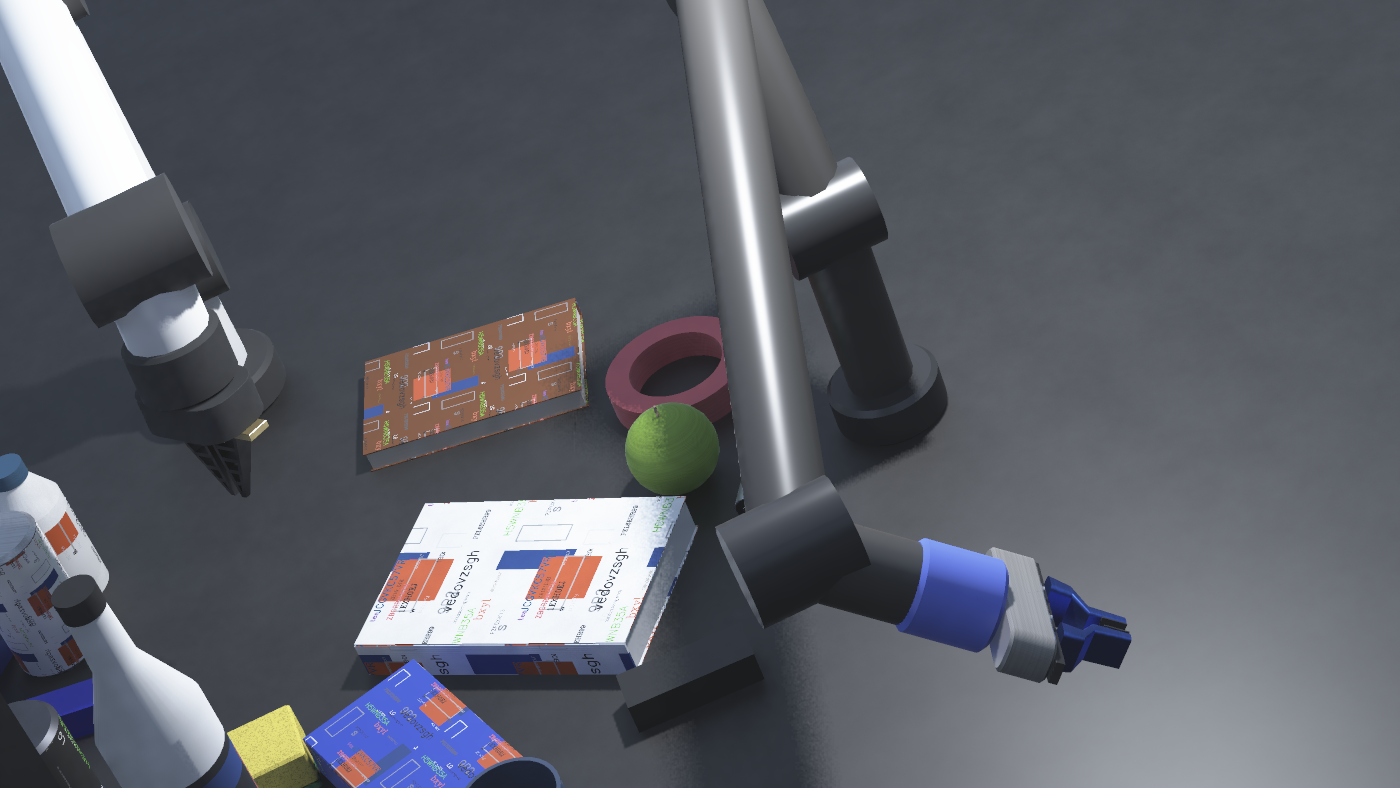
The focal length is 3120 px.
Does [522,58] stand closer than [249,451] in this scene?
No

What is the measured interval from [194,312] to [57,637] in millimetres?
328

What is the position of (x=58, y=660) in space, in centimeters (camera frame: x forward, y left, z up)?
(238.5, 49.1, -20.4)

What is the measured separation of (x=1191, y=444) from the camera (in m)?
2.19

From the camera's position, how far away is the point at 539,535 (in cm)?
229.4

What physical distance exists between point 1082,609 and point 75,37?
3.022 ft

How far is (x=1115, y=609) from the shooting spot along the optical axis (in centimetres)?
209.1

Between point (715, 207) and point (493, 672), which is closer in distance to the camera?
point (715, 207)

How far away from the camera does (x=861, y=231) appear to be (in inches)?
86.34

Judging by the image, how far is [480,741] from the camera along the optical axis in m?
2.13

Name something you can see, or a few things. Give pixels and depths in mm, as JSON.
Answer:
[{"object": "bottle", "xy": [145, 705], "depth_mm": 1986}]

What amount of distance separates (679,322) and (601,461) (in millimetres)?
139

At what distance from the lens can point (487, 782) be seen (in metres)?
2.02

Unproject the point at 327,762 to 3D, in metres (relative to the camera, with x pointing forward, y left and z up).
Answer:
(2.167, 0.259, -0.256)

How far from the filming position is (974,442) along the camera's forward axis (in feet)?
7.44

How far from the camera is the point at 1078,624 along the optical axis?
183.7 cm

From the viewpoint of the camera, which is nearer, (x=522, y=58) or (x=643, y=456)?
(x=643, y=456)

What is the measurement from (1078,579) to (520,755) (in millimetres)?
398
